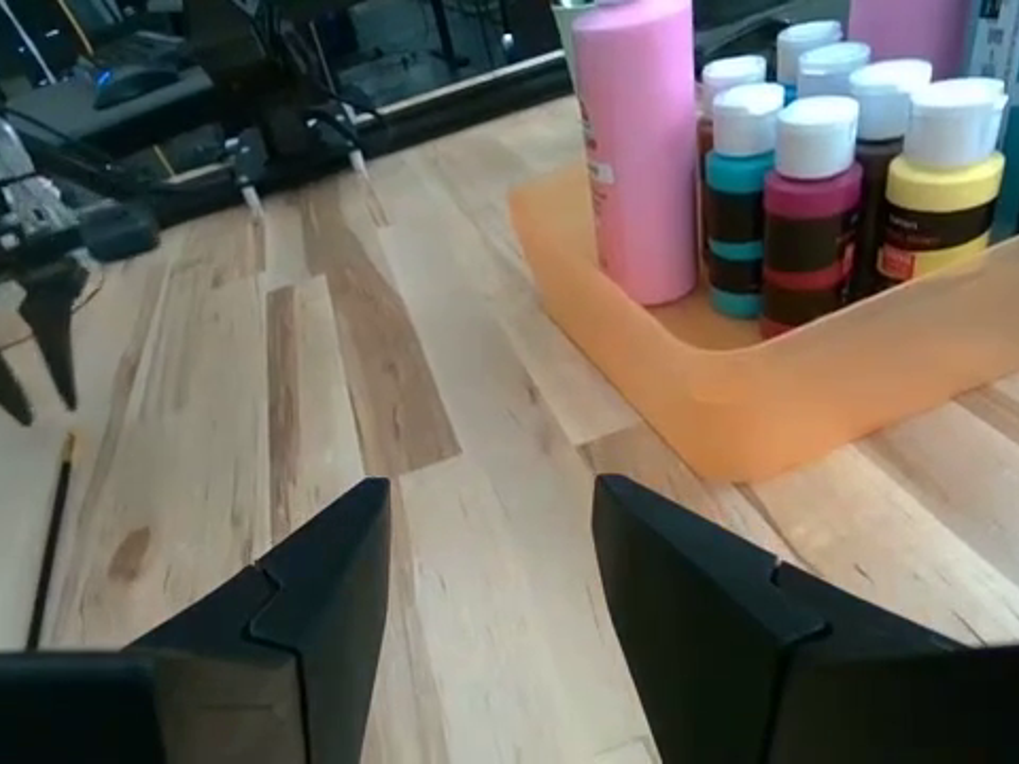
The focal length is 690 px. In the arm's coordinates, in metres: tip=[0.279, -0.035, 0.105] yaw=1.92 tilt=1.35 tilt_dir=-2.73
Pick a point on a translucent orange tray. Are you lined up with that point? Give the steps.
Translucent orange tray: at (752, 402)
Going straight down, the gripper lands: below the image
Offset right in the image ~ 0.073 m
Offset up in the image ~ 0.099 m
Image right, in the arm's axes = (cos(yaw), sin(yaw)) = (cos(1.92), sin(1.92)) = (-0.342, 0.940)
Image up, in the arm's axes = (-sin(yaw), cos(yaw)) = (-0.940, -0.342)
Move = offset right * image right + offset up * image up = 0.073 * (-0.342, 0.940) + 0.099 * (-0.940, -0.342) = (-0.118, 0.035) m
Target = tip + move = (0.279, -0.035) + (-0.118, 0.035) = (0.161, 0.000) m
Distance to move = sqrt((-0.118)**2 + 0.035**2) = 0.123 m
Lined up (within 0.02 m)? 0.123 >= 0.02, so no
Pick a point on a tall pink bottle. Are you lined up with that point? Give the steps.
Tall pink bottle: at (633, 35)
Going straight down, the gripper lands: below the image
Offset right in the image ~ 0.076 m
Offset up in the image ~ 0.227 m
Image right, in the arm's axes = (cos(yaw), sin(yaw)) = (cos(1.92), sin(1.92)) = (-0.342, 0.940)
Image up, in the arm's axes = (-sin(yaw), cos(yaw)) = (-0.940, -0.342)
Move = offset right * image right + offset up * image up = 0.076 * (-0.342, 0.940) + 0.227 * (-0.940, -0.342) = (-0.239, -0.006) m
Target = tip + move = (0.279, -0.035) + (-0.239, -0.006) = (0.040, -0.041) m
Distance to move = sqrt((-0.239)**2 + (-0.006)**2) = 0.239 m
Lined up (within 0.02 m)? 0.239 >= 0.02, so no
